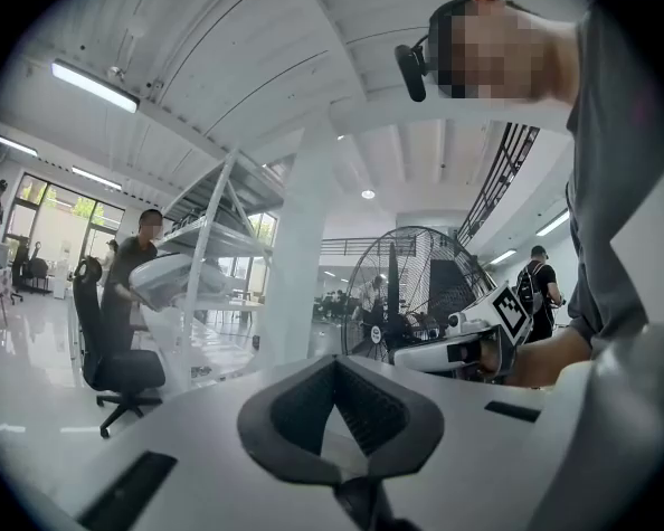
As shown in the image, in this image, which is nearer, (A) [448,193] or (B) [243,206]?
(B) [243,206]

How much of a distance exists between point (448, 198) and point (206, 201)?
6331mm

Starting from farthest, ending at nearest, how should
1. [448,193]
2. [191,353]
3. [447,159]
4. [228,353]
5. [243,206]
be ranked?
[448,193], [447,159], [243,206], [228,353], [191,353]

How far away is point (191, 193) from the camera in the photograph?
1197 mm

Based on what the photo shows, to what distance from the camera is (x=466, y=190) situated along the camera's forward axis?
4.52 m

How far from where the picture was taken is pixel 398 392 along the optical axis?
0.06 m

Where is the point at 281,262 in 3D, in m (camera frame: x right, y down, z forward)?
(-0.315, -0.021, 1.020)

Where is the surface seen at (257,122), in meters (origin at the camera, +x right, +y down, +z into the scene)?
(-0.840, -1.634, 1.498)

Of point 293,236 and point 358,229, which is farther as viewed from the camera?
point 358,229

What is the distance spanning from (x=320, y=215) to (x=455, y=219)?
558.3 cm

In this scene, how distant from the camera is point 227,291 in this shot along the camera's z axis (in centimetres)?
134.4

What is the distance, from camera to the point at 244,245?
3.852 ft

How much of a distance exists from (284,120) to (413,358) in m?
2.24

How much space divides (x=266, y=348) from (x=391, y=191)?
616.0 centimetres

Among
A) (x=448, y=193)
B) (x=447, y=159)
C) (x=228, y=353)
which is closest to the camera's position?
(x=228, y=353)

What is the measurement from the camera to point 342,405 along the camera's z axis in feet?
0.30

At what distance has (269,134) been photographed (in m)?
1.59

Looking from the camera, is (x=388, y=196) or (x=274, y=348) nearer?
(x=274, y=348)

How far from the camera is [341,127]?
1.30m

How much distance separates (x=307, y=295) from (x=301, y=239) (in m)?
0.36

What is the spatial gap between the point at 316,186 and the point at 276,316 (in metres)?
0.90

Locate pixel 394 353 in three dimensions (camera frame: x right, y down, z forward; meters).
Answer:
(0.072, 0.102, 0.174)

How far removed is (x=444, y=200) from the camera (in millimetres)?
4818
